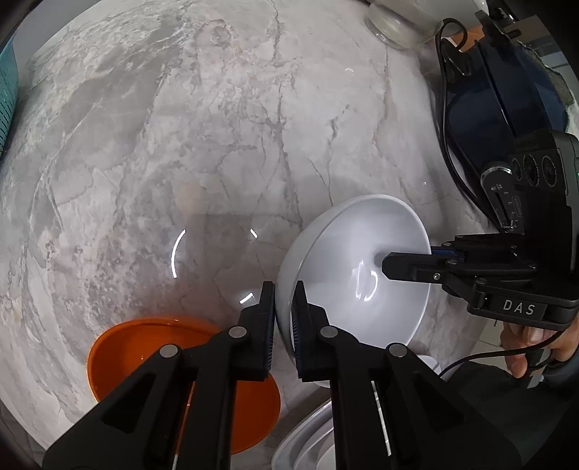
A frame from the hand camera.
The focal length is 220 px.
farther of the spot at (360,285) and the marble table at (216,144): the spot at (360,285)
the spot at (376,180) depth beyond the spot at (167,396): 4.4 in
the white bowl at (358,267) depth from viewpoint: 5.9 in
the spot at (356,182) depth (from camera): 5.9 in
